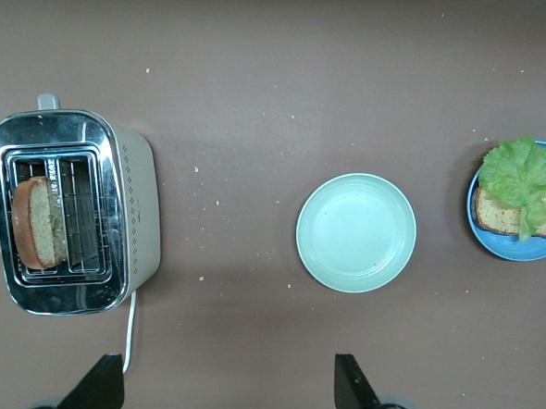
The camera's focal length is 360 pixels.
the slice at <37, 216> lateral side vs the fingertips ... left
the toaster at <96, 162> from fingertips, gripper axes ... left 17.1cm, up 11.3cm, forward 26.1cm
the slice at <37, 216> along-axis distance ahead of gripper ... 23.0cm
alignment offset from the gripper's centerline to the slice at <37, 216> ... left 22.6cm, up 5.2cm
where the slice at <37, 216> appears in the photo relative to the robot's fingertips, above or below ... above
